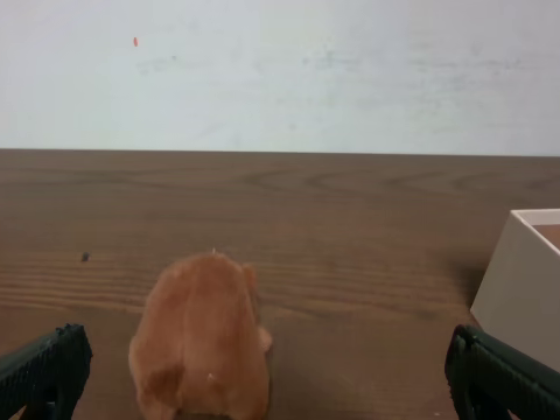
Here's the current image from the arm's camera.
The point at column 421, row 377 or the point at column 54, row 25: which one is farther away from the camera?
point at column 54, row 25
The point at column 89, row 334 or the point at column 268, row 60: which one is farther away from the camera?
point at column 268, row 60
The point at column 193, row 327 or the point at column 215, row 63: which one is farther away from the camera?
point at column 215, row 63
So how far away from us is the point at column 253, row 119 in this picture? Give it in inches. Digits only.
23.4
Estimate, in the real 3D scene, the distance from the point at column 421, row 377 to the point at column 89, row 334. Give it in inches. Digits only.
10.3
Distance, the point at column 54, row 25 to the point at column 215, row 63? Give it in inches. Digits only.
9.2
